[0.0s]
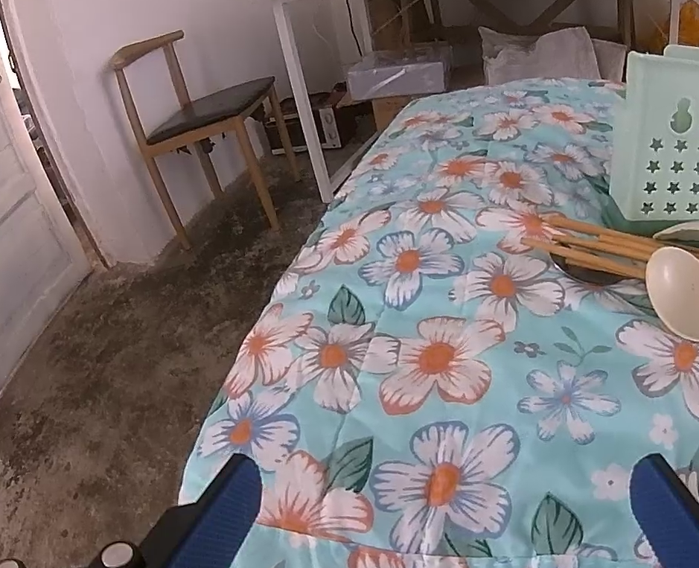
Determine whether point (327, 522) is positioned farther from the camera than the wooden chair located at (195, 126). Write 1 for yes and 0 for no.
0
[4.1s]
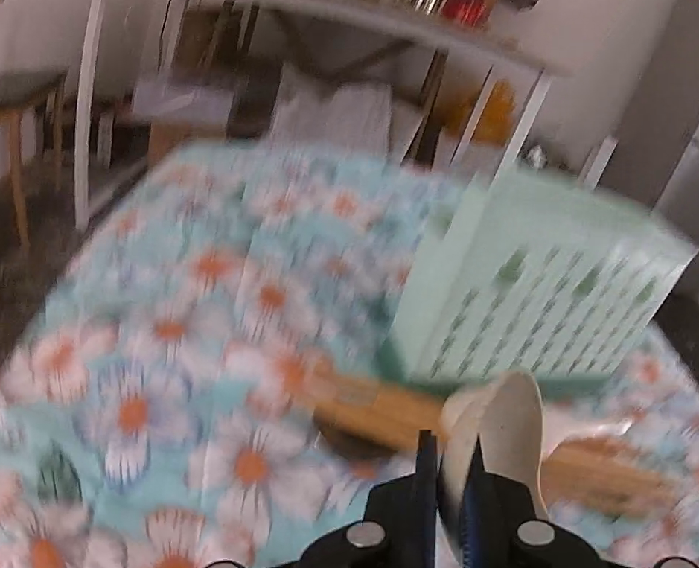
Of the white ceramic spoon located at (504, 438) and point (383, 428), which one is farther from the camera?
I think point (383, 428).
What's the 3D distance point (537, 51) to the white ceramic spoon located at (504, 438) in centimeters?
Best guess: 218.7 cm.
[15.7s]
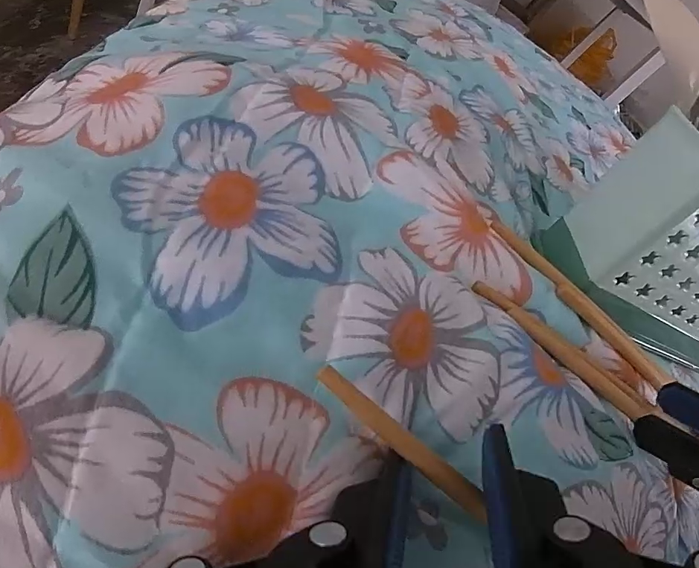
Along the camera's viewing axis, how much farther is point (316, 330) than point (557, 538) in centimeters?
Approximately 5.1 cm.
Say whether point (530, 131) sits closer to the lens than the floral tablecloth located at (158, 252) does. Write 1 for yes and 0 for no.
0
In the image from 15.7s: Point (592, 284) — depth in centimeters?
About 18.2 cm from the camera.
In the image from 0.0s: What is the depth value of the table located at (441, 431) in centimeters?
Its depth is about 19.9 cm.
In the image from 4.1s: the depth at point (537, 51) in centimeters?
The camera is 181.0 cm from point (537, 51).
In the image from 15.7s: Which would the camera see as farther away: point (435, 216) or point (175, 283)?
Point (435, 216) sits farther back.
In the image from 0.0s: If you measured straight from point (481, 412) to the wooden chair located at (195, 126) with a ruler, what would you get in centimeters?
122.0 cm
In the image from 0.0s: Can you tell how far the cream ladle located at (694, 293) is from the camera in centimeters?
It's about 21.4 cm away.
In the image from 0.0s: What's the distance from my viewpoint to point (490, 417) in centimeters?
About 19.7 cm.
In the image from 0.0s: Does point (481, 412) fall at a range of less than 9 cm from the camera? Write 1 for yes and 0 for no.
0
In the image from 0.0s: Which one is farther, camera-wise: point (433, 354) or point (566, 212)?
It would be point (566, 212).
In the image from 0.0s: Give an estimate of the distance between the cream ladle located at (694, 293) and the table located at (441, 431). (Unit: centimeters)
About 17.4 cm.
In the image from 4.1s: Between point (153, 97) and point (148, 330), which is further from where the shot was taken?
The farther one is point (153, 97).
